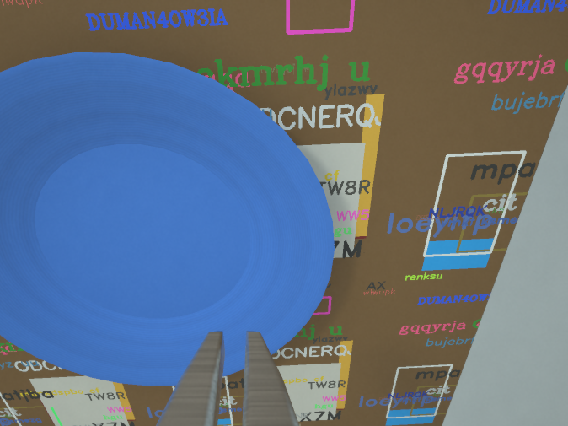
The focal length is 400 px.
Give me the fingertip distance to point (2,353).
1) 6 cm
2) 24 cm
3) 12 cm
2
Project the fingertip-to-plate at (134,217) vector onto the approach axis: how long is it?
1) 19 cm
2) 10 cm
2
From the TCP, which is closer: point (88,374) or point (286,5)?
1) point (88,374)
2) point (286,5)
2
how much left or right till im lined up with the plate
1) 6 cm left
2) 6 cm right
1
